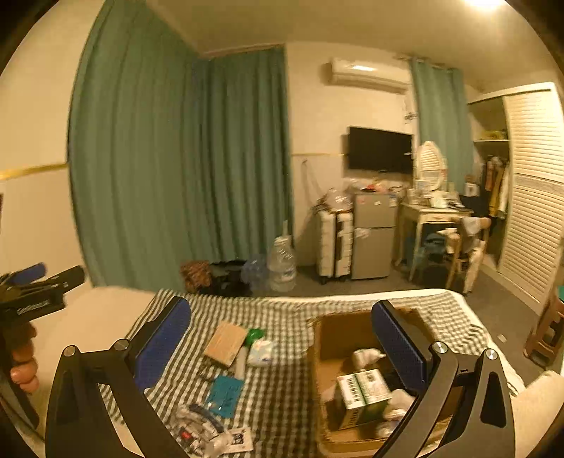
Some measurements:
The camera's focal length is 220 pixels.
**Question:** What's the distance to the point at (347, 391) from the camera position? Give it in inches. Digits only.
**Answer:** 10.6

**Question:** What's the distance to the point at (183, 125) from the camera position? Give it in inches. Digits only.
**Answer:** 62.6

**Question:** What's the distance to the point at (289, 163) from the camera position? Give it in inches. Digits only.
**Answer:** 77.6

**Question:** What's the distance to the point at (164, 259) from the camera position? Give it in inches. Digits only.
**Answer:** 53.0

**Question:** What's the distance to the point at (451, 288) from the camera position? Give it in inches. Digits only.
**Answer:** 57.9

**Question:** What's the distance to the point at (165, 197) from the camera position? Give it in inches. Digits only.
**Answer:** 55.9

